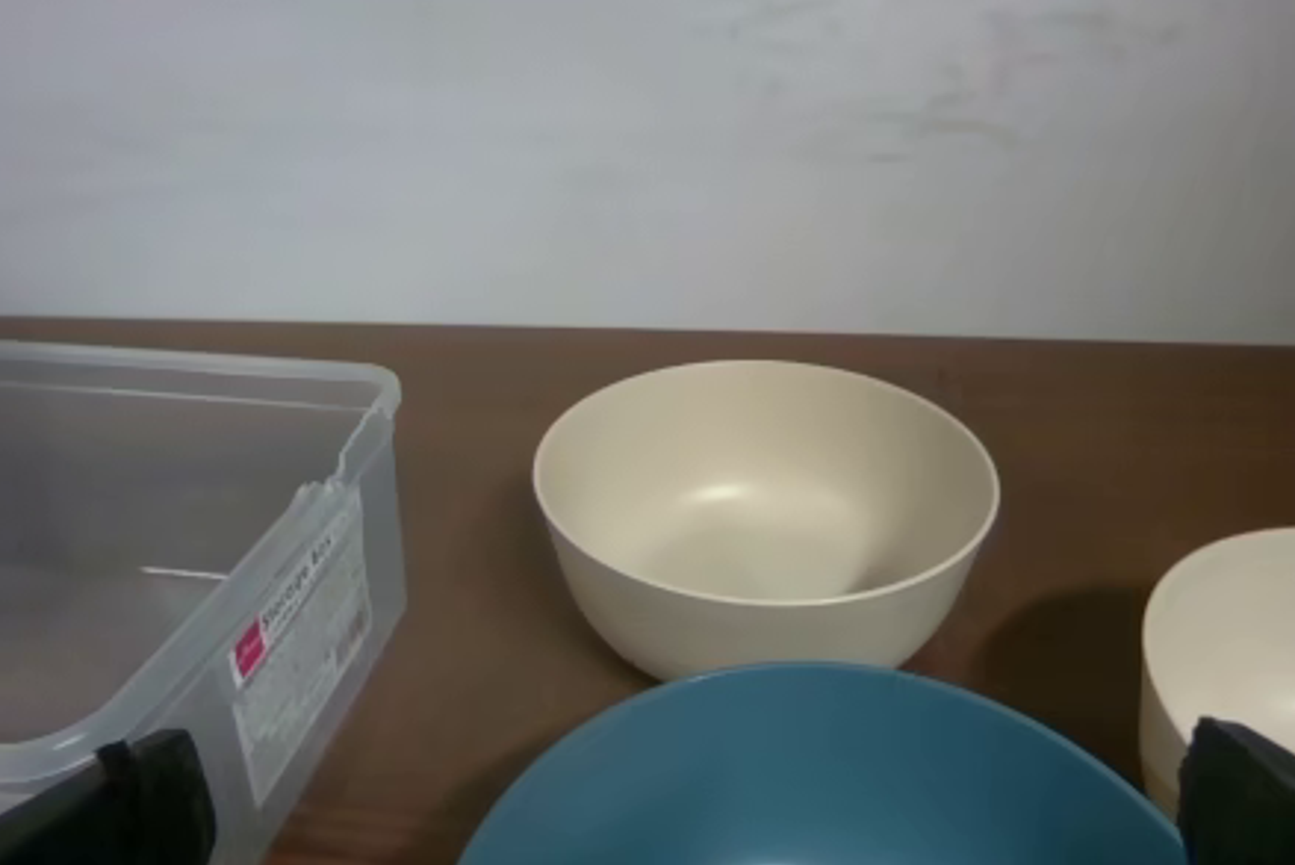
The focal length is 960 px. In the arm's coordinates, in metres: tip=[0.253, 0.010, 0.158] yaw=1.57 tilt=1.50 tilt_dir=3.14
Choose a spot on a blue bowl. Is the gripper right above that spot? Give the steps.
Blue bowl: at (827, 819)
Spot straight below the gripper: below the image
Gap right in the image ~ 0.042 m
Gap up in the image ~ 0.113 m
Image right, in the arm's axes = (cos(yaw), sin(yaw)) = (cos(1.57), sin(1.57)) = (0.001, 1.000)
Image up, in the arm's axes = (-sin(yaw), cos(yaw)) = (-1.000, 0.001)
Move = gap right * image right + gap up * image up = 0.042 * (0.001, 1.000) + 0.113 * (-1.000, 0.001) = (-0.113, 0.042) m
Goal = tip + move = (0.253, 0.010) + (-0.113, 0.042) = (0.140, 0.052) m
Distance to move = sqrt((-0.113)**2 + 0.042**2) = 0.121 m
Lined up (within 0.02 m)? 0.121 >= 0.02, so no
